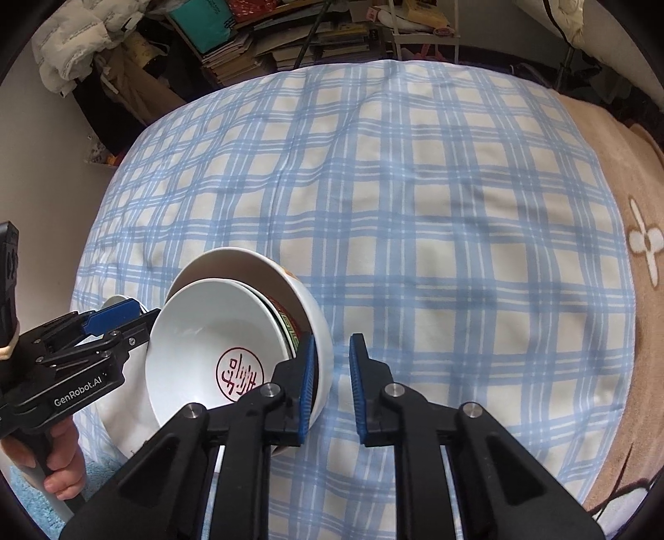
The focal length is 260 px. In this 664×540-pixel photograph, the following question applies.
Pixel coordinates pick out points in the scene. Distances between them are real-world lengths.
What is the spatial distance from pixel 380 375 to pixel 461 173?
0.575 ft

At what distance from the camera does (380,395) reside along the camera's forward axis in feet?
0.250

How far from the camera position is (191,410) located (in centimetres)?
6.6

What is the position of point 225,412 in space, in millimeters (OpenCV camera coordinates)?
(-35, 45, 71)

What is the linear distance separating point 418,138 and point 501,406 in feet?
0.743

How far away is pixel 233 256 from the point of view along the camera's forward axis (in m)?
0.148

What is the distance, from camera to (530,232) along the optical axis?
0.150 m

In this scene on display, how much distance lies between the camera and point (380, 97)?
218mm

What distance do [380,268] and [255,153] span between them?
18.4 centimetres

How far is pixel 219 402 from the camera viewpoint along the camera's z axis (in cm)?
15.3

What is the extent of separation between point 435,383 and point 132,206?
430 millimetres

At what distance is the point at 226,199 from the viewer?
0.231m

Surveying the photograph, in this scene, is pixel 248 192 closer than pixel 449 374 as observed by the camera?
No

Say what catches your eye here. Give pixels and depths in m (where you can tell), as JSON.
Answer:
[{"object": "blue plaid cloth", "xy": [415, 207], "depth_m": 0.183}, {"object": "brown blanket", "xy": [623, 165]}]

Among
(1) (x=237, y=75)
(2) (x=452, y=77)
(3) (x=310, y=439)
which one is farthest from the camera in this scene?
(1) (x=237, y=75)

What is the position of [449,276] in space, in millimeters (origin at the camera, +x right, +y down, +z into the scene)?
(81, 0, 162)

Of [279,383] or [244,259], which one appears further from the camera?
[244,259]

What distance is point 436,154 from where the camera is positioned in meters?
0.190
